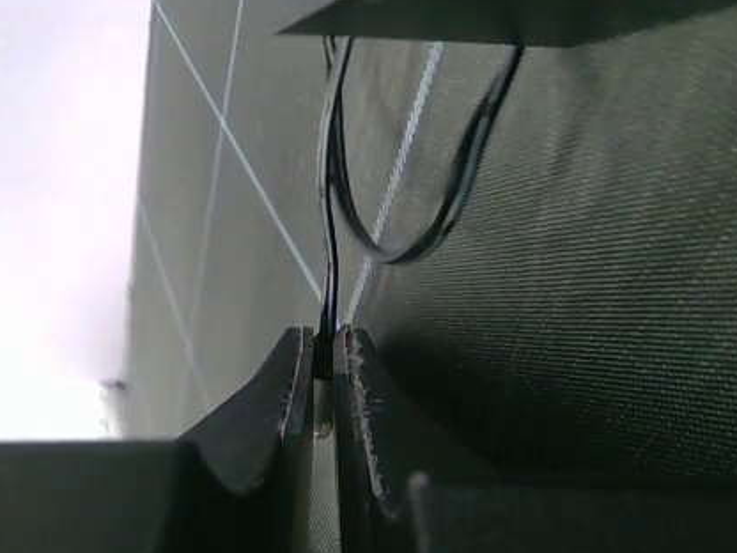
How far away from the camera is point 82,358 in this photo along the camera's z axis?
19.27 inches

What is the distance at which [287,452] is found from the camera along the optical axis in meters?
0.084

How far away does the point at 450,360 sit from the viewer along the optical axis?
0.403ft

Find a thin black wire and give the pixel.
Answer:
(333,194)

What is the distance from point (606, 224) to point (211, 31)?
0.588 feet

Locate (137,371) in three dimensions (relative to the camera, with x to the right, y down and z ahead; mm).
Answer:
(-135, 55, 400)

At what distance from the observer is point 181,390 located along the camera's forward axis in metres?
0.304

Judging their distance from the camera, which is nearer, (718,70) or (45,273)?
(718,70)

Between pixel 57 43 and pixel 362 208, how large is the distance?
0.872 ft

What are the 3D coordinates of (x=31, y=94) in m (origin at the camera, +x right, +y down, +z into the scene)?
(-0.175, -0.094, 0.349)

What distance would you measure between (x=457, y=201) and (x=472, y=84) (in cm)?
1.9

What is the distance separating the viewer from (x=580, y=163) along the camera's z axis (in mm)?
93

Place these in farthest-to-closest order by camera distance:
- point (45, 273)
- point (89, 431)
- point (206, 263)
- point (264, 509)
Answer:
point (89, 431)
point (45, 273)
point (206, 263)
point (264, 509)

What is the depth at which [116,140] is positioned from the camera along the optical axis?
14.92 inches

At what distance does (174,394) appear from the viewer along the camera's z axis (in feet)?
1.047

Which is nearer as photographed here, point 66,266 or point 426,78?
point 426,78

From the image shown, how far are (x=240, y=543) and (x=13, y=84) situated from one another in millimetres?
360

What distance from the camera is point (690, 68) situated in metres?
0.078
